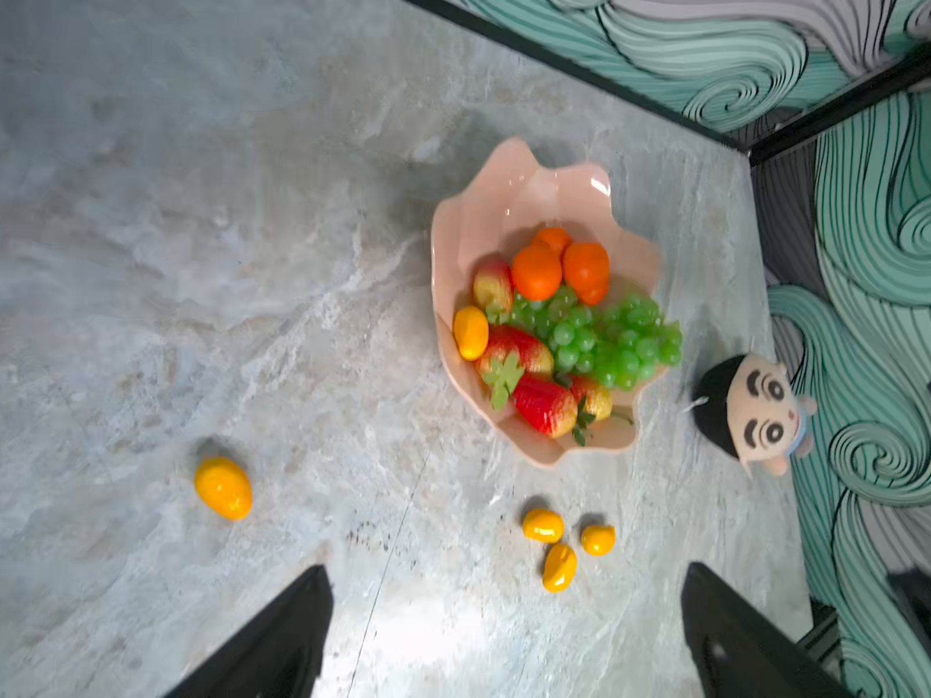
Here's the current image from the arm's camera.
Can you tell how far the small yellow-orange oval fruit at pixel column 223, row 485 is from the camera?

0.228m

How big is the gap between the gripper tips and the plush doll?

0.429m

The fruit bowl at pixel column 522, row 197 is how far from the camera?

0.347m

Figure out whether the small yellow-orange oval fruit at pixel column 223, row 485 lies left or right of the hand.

left

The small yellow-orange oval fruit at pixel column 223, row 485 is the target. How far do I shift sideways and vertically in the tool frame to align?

0.166m to the left, 0.077m down

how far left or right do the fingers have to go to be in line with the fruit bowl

0.013m to the right

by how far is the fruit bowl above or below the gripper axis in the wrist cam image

0.049m up

